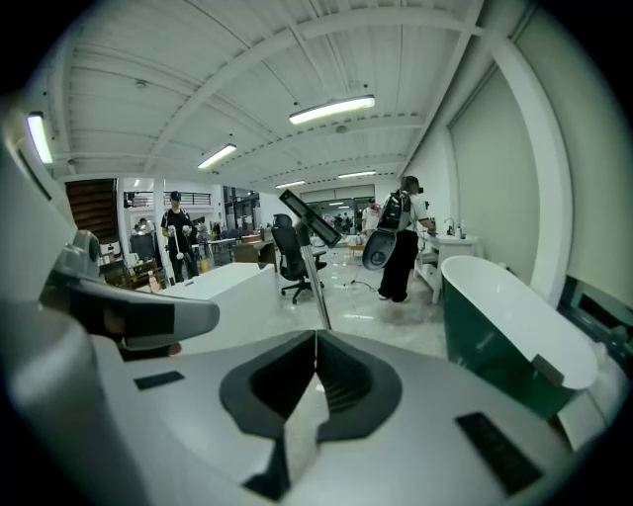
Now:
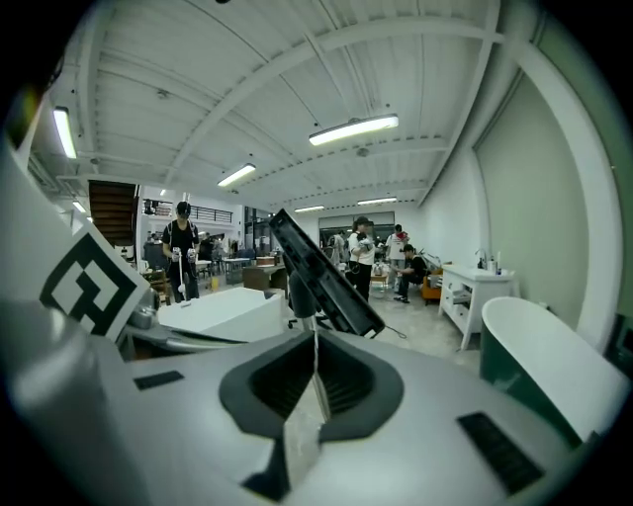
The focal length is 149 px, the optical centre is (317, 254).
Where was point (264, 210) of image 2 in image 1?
[244, 188]
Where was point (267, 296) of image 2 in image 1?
[261, 267]
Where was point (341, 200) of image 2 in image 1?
[322, 174]
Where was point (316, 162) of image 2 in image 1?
[296, 139]
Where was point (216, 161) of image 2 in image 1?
[195, 144]
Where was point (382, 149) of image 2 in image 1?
[360, 126]
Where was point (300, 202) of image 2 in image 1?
[280, 178]
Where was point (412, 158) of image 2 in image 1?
[390, 134]
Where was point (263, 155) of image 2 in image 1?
[243, 135]
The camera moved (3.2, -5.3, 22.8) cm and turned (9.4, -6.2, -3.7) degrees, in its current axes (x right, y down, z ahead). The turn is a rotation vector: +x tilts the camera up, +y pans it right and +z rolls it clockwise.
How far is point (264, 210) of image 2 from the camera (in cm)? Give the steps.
Match in image 1: (244, 188)
Lens distortion: too large to triangulate
Depth ≈ 471.0 cm
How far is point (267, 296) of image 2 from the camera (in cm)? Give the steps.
Match in image 1: (261, 267)
Lens distortion: small
Without the rotation = (261, 267) rotated by (-9.4, 6.2, 3.7) degrees = (276, 288)
Parallax in x = 276 − 267 = 9 px, too small to triangulate
Depth ≈ 148.5 cm
